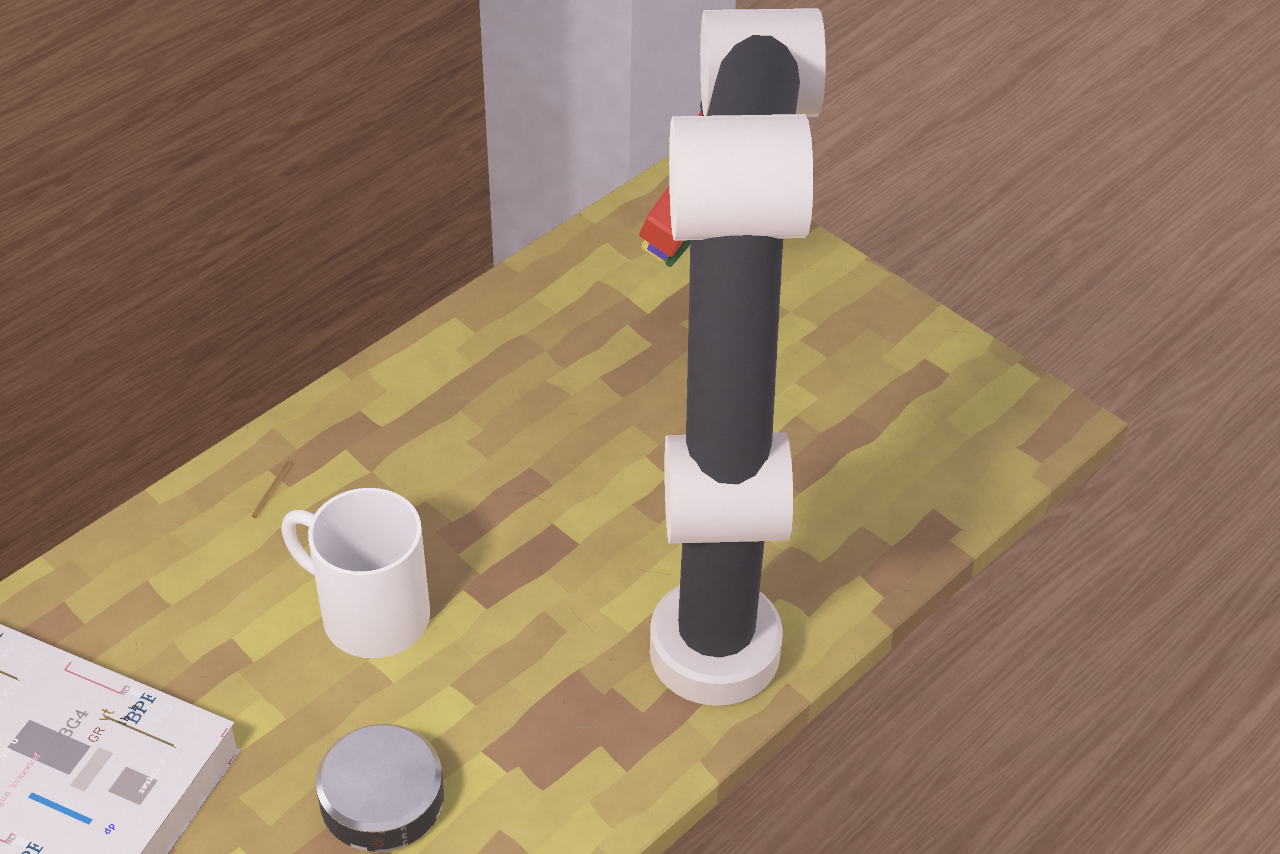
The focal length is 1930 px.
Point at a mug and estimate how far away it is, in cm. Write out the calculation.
Location: (361, 544)
Endpoints: (339, 494), (395, 653)
Apparent size = sqrt((395 - 339)**2 + (653 - 494)**2) = 169 px
True size ~ 12.4 cm
Depth = focal length * true size / apparent size = 1930 * 12.4 / 169 = 141.6 cm
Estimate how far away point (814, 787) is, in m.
2.29
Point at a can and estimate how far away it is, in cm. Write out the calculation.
Location: (380, 787)
Endpoints: (316, 788), (443, 788)
Apparent size = 443 - 316 = 127 px
True size ~ 8.5 cm
Depth = focal length * true size / apparent size = 1930 * 8.5 / 127 = 129.2 cm
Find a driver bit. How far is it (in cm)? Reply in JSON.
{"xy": [271, 489], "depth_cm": 151.2}
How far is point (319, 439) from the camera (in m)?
1.55
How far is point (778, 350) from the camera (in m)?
1.63
